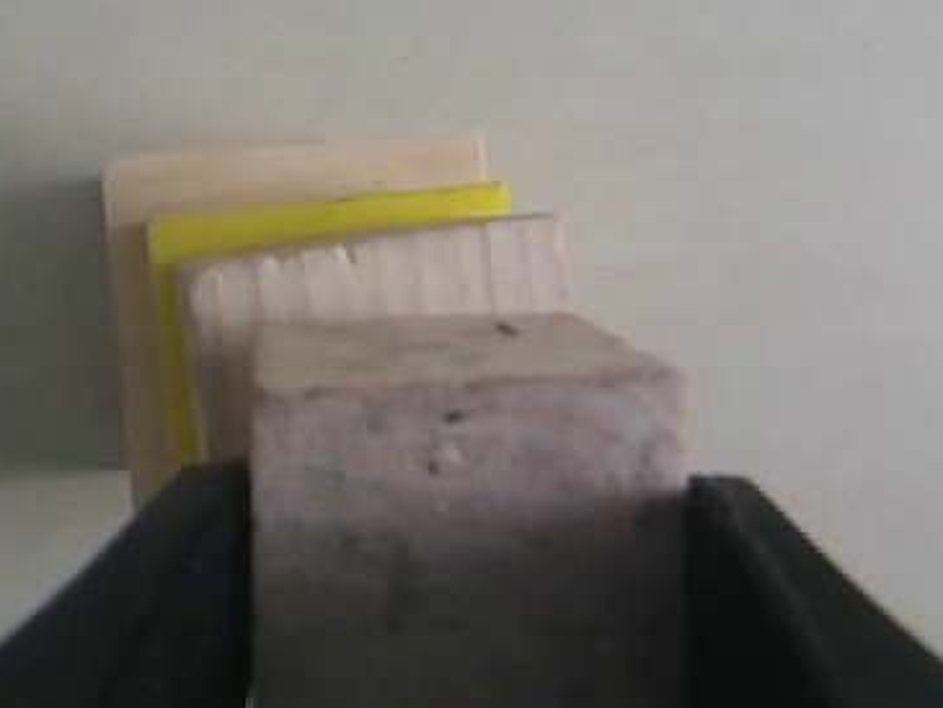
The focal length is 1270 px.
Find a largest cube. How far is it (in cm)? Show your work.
Pixel: (466, 479)
Edges: (256, 572), (680, 568)
Apparent size = sqrt((680 - 256)**2 + (572 - 568)**2) = 424 px
True size ~ 3.6 cm
Depth = focal length * true size / apparent size = 1270 * 3.6 / 424 = 10.8 cm
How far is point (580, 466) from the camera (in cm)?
11.0
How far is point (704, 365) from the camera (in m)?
0.37
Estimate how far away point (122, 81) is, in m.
0.33
